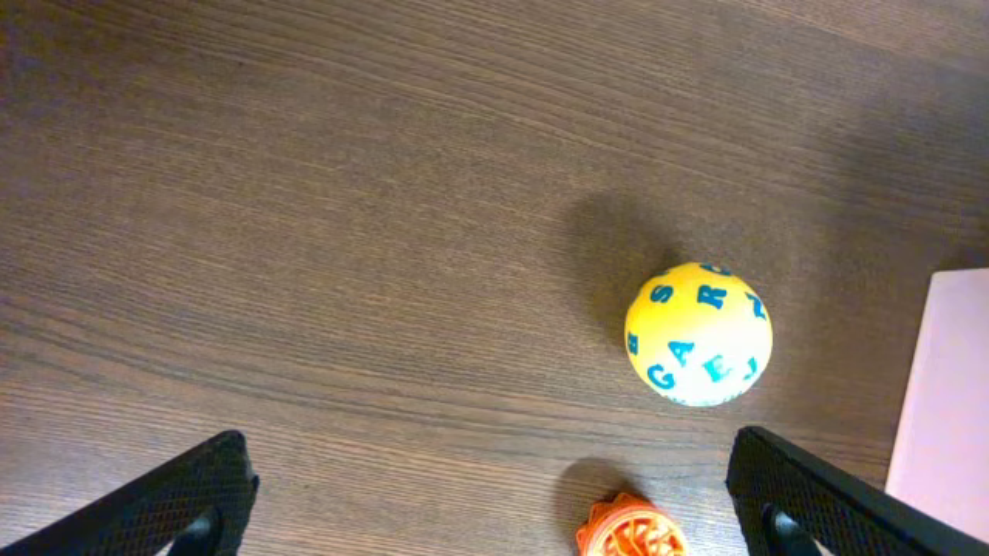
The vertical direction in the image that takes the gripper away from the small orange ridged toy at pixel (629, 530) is up.
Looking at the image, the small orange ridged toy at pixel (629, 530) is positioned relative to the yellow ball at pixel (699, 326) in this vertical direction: down.
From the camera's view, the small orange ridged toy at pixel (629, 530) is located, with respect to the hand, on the right.
